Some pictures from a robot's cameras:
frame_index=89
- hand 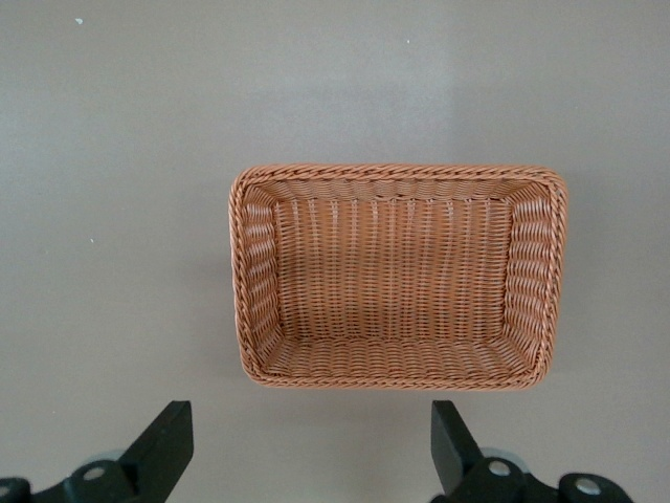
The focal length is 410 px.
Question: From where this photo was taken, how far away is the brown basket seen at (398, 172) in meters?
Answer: About 0.404 m

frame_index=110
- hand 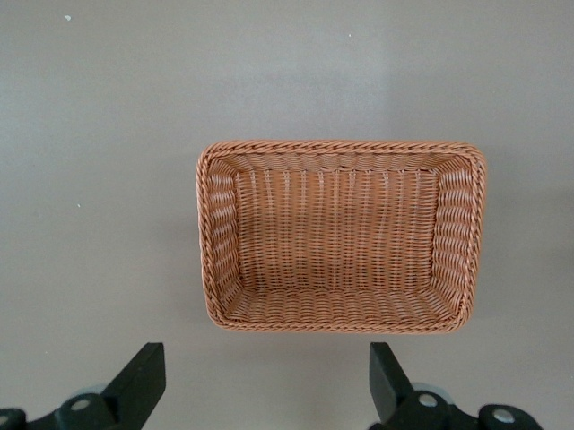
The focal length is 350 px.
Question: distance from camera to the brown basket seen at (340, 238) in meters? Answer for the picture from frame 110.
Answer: About 0.482 m

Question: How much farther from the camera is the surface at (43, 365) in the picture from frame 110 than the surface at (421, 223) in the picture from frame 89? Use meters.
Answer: 0.074 m

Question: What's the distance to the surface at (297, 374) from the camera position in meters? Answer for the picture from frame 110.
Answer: About 0.530 m

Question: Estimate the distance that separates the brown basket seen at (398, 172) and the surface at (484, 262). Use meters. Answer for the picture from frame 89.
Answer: About 0.160 m

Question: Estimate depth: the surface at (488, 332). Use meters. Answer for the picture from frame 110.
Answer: About 0.508 m

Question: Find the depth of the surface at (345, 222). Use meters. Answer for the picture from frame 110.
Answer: About 0.477 m

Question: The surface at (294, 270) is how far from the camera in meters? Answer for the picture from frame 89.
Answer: About 0.484 m

